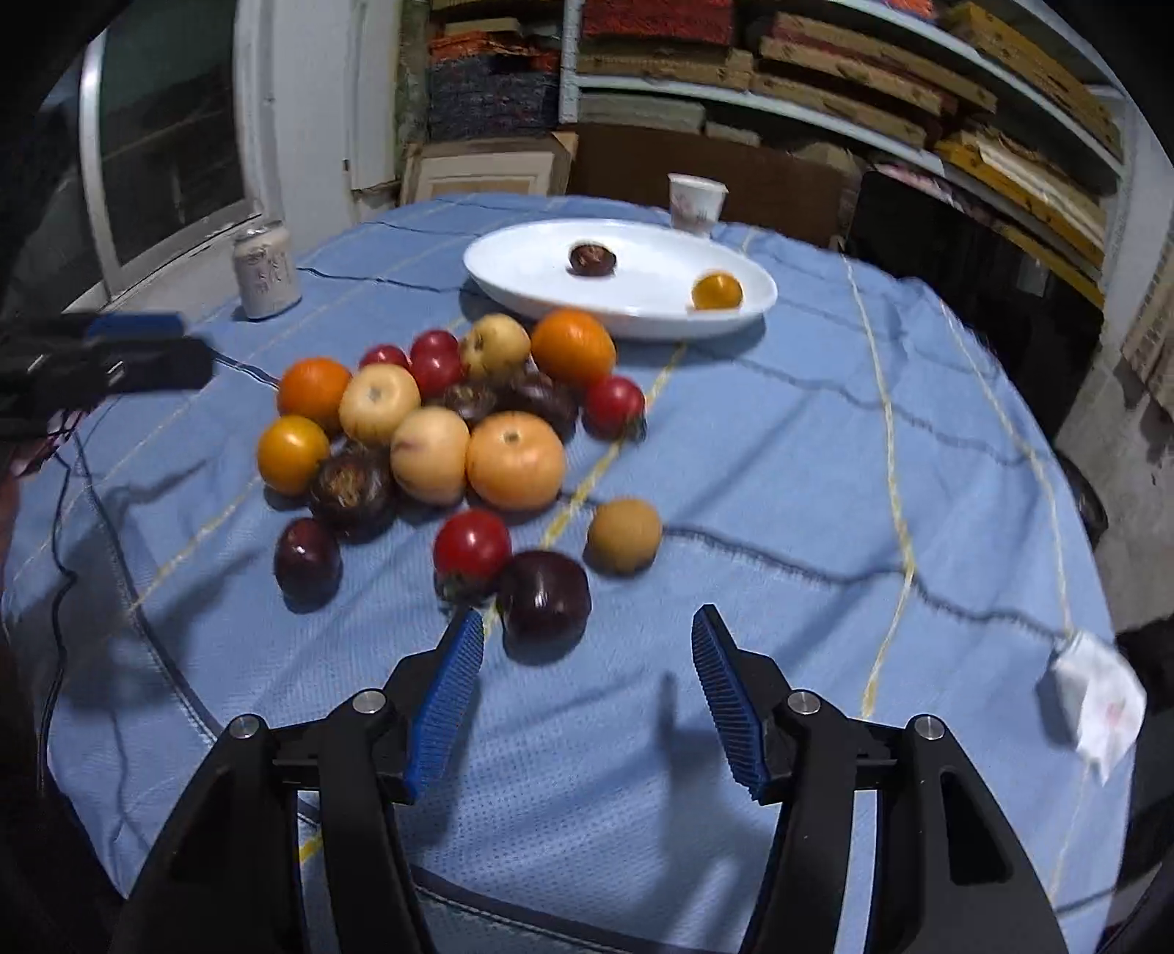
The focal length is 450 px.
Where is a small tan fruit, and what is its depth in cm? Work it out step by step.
Pixel: (625, 528)
Opposite edges: (618, 573), (630, 497)
Size in the image = sqrt((630 - 618)^2 + (573 - 497)^2) = 77 px
Physical size: about 2.9 cm
Depth = focal length * physical size / size in the image = 450 * 2.9 / 77 = 16.9 cm
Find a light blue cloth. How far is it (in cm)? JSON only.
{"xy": [588, 809], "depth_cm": 11.1}
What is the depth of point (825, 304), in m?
0.404
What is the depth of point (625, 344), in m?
0.294
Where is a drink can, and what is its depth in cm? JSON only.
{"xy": [266, 276], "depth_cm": 30.3}
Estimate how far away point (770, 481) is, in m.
0.212
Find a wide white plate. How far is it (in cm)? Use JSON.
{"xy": [519, 266], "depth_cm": 36.3}
